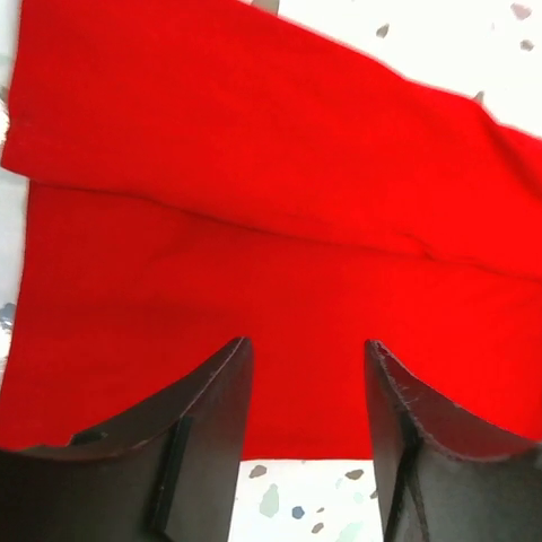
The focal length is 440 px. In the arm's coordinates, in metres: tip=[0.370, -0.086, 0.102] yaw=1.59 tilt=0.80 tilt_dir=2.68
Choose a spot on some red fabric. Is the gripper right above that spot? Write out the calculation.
Red fabric: at (239, 177)
Going straight down, the gripper lands at: (240, 298)
Offset right in the picture ≈ 0.000 m
Offset up in the picture ≈ 0.060 m
Picture right, in the arm's axes = (cos(yaw), sin(yaw)) = (cos(1.59), sin(1.59)) = (-0.019, 1.000)
Picture up, in the arm's axes = (-sin(yaw), cos(yaw)) = (-1.000, -0.019)
Move = offset right · picture right + offset up · picture up = 0.000 · (-0.019, 1.000) + 0.060 · (-1.000, -0.019) = (-0.060, -0.001) m
New position = tip + move = (0.370, -0.086) + (-0.060, -0.001) = (0.310, -0.087) m
Distance to move = √((-0.060)² + (-0.001)²) = 0.060 m
Lined up (within 0.02 m)? 0.060 ≥ 0.02, so no
